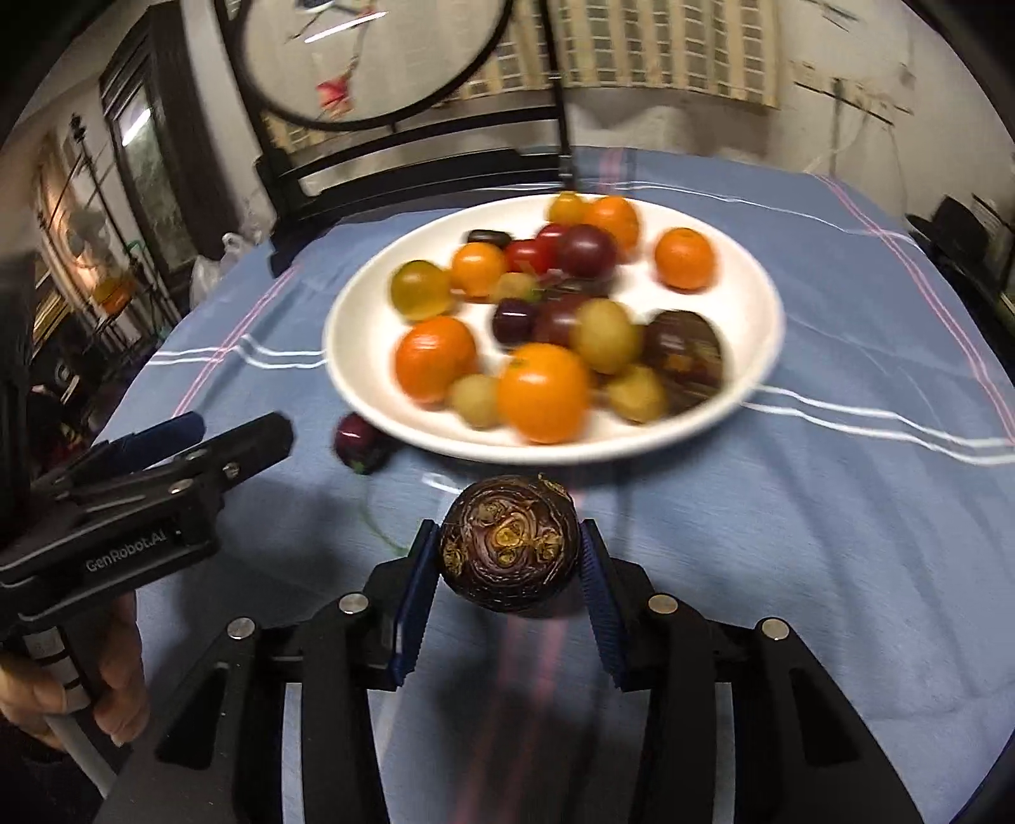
### Any idea how wide the dark purple round fruit is?
Approximately 4.1 cm.

### Give the depth of the dark purple round fruit relative to the camera.
10.5 cm, roughly.

